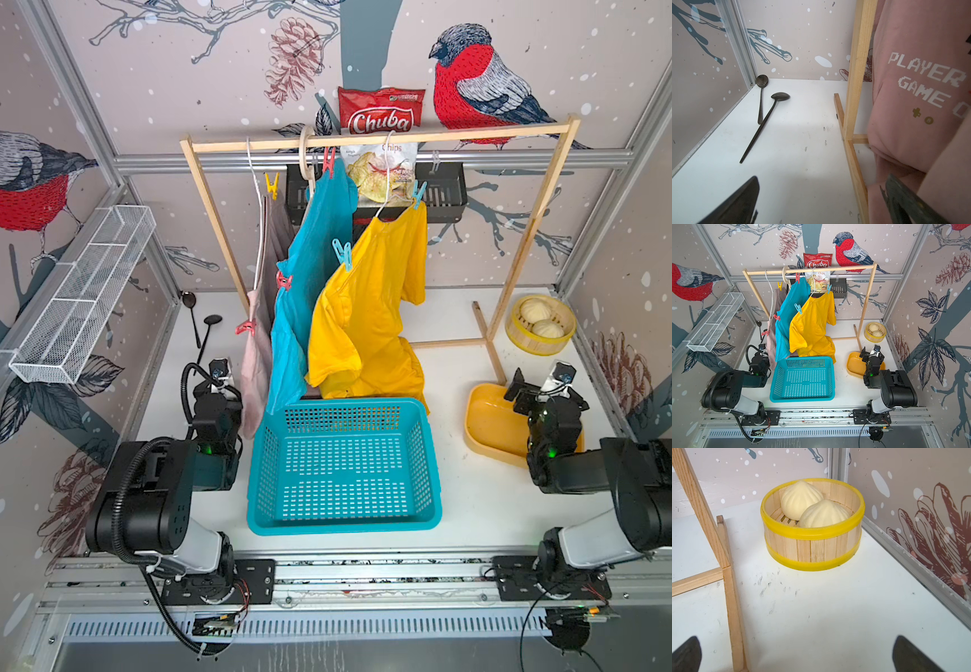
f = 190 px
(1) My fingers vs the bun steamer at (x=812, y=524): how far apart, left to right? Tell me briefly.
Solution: 2.2 centimetres to the right or so.
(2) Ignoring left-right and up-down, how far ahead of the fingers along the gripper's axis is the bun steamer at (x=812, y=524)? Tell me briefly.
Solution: 18.0 centimetres.
